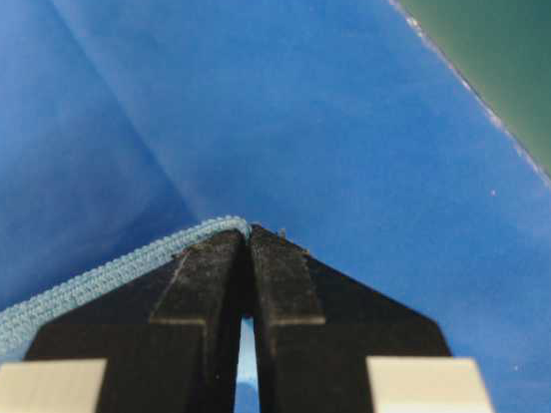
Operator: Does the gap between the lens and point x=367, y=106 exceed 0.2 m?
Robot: yes
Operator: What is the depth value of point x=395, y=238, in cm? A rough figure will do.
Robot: 34 cm
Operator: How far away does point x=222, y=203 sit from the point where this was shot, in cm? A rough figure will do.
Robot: 35 cm
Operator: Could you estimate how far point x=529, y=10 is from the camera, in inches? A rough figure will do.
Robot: 16 in
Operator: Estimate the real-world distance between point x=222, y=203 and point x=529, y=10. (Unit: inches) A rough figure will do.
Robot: 9 in
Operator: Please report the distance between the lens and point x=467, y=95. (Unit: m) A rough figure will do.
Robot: 0.38 m
